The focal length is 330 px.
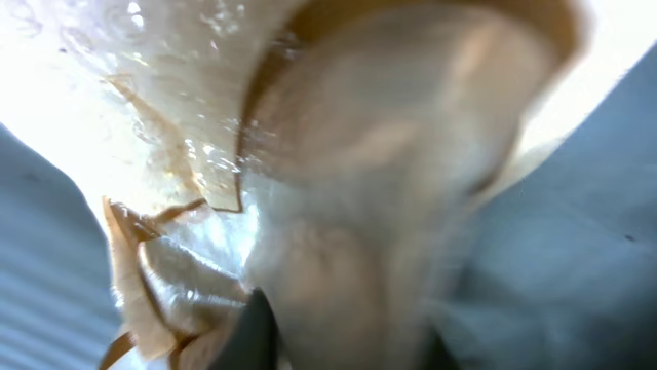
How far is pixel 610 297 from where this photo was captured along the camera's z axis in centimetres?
10.0

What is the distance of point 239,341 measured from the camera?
2.61 inches
